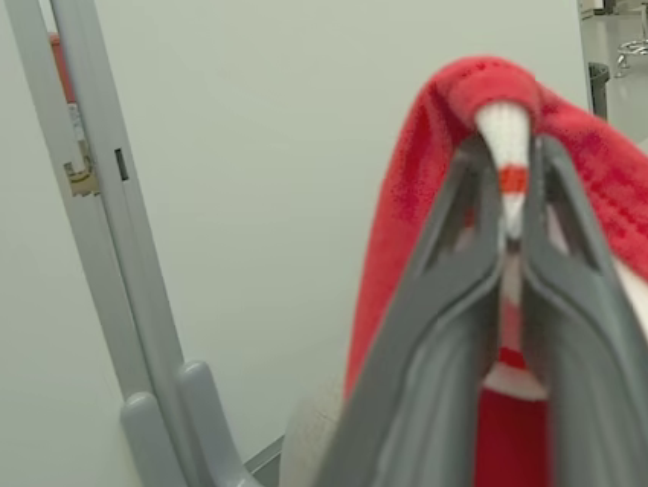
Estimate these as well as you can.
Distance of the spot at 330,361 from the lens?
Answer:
Around 108.5 cm
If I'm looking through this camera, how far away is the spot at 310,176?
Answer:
Around 101.6 cm
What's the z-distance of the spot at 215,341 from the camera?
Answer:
Around 96.2 cm
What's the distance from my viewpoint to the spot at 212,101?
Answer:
Around 90.5 cm
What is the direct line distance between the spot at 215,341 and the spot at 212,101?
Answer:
Around 28.4 cm
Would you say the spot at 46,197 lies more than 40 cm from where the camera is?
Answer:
Yes
